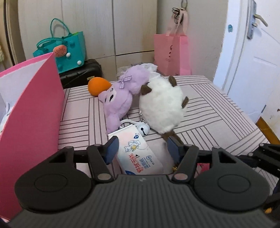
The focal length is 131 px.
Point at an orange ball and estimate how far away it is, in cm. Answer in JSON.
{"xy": [98, 86], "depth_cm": 26.0}
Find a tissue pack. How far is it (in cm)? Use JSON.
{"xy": [138, 154], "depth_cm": 15.3}
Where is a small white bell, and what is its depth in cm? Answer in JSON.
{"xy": [143, 130], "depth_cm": 19.5}
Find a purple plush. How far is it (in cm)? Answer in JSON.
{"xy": [120, 98], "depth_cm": 19.8}
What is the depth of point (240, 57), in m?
0.470
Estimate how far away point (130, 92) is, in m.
0.204
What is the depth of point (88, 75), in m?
0.735
